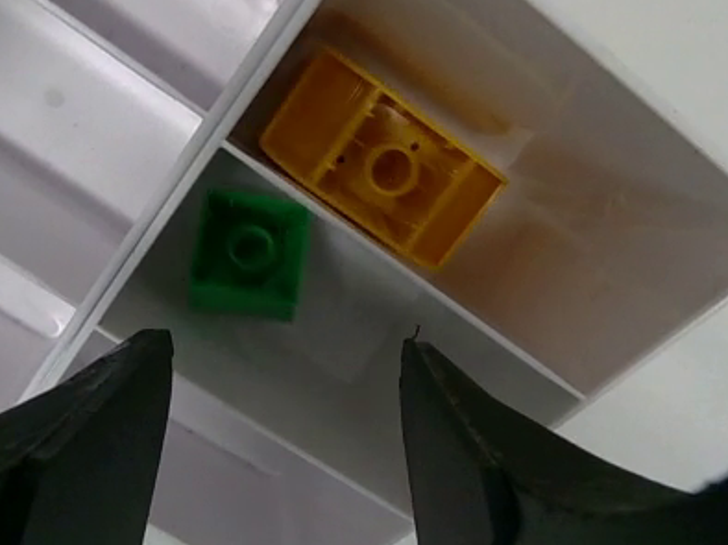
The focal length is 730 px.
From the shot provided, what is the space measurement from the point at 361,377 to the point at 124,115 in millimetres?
121

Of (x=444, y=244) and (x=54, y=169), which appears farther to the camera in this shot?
(x=54, y=169)

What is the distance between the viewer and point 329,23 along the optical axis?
0.634ft

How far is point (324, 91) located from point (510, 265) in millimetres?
75

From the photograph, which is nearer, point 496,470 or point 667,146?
point 496,470

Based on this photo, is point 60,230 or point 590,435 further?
point 590,435

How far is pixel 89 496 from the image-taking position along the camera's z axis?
9.7cm

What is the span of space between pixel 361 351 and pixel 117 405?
0.156 m

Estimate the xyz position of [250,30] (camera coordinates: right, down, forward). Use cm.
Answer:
(-3.7, -7.8, 23.0)

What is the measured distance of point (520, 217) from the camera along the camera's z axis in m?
0.226

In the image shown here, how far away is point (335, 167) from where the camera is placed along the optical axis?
18.6 centimetres

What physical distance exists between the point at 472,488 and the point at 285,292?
14.6 cm

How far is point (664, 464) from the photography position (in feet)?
0.991

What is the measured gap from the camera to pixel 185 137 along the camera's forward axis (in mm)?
234

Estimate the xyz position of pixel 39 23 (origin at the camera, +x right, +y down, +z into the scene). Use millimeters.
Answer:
(-101, -78, 219)

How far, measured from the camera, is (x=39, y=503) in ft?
0.258

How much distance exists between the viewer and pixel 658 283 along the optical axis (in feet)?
0.507

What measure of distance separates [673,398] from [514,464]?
0.239 metres

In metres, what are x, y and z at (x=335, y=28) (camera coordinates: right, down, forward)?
(-0.008, -0.066, 0.198)

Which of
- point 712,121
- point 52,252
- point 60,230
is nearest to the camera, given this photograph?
point 52,252

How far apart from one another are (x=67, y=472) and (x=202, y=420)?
0.174m

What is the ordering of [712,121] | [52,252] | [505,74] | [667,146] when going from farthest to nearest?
1. [712,121]
2. [52,252]
3. [505,74]
4. [667,146]

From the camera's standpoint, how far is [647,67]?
0.265 metres
